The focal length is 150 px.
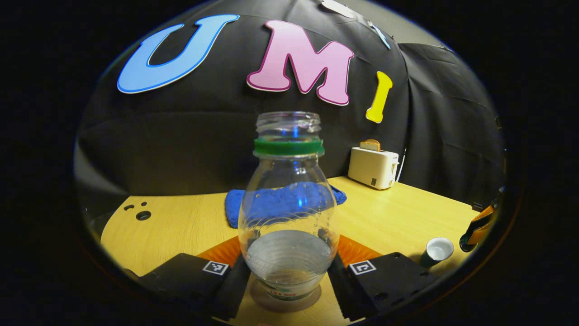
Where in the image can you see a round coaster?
[284, 305]

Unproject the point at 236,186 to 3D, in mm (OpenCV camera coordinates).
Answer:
(-152, 70, 399)

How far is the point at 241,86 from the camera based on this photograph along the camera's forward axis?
0.942 ft

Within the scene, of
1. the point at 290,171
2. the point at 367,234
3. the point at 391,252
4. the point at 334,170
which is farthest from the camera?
the point at 334,170

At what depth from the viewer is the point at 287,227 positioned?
0.07 meters

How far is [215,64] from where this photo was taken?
0.23 metres

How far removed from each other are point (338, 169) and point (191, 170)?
52.8 cm

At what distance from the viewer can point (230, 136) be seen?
1.100 feet

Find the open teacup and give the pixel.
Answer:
[436,251]

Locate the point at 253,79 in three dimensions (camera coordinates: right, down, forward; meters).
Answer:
(-0.085, -0.234, 0.284)

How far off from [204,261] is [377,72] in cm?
82.3

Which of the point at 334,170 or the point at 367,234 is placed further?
the point at 334,170

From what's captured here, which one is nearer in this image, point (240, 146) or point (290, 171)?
point (290, 171)

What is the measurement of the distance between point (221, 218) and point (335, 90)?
1.720ft

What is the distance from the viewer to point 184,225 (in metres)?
0.23

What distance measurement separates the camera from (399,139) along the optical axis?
0.68 m

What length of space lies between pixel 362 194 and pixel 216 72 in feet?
1.96

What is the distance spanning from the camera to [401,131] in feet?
2.19

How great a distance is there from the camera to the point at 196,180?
34.0 cm

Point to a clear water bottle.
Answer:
[287, 212]
